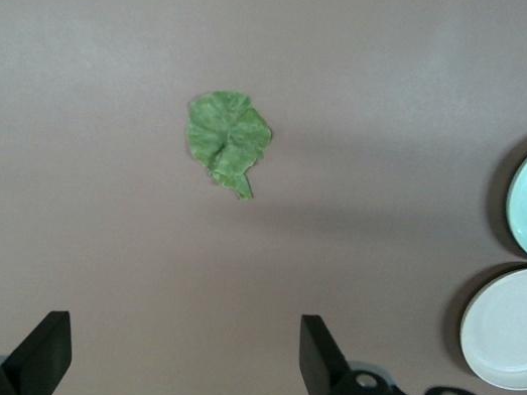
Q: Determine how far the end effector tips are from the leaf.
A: 38.1 centimeters.
